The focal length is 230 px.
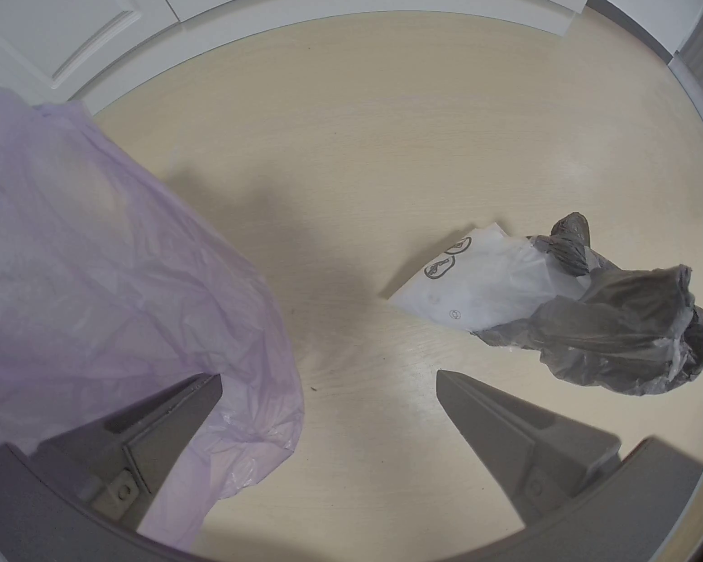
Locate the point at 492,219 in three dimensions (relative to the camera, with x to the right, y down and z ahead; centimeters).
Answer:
(14.2, -5.9, 21.3)

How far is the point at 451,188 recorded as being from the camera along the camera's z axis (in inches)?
8.57

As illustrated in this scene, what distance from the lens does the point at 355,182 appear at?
22.3cm

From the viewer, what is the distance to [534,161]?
0.218 meters

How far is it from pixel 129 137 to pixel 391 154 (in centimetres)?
44.7

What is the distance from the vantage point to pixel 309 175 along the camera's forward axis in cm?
22.6

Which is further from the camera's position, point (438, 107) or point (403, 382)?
point (438, 107)

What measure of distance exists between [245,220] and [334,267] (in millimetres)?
108

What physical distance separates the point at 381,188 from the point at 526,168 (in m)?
0.175

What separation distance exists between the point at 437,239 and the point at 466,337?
0.092 meters

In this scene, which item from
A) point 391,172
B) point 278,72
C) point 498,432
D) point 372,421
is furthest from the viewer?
point 278,72

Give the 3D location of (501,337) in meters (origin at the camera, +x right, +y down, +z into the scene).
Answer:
(0.100, 0.039, 0.144)

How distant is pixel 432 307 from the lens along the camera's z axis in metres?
0.168

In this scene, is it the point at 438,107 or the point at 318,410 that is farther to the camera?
the point at 438,107

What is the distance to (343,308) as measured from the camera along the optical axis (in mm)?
209

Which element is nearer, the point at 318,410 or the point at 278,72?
the point at 318,410

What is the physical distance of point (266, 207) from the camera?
224 millimetres

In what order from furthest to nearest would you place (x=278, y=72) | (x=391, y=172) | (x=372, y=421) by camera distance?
(x=278, y=72)
(x=391, y=172)
(x=372, y=421)

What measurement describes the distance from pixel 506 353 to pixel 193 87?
0.564 metres

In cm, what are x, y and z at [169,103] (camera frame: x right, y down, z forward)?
(-30.4, -29.9, 25.8)

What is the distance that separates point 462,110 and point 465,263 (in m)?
0.210

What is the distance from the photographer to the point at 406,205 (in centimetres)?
21.7

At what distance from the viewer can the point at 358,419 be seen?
0.645 feet
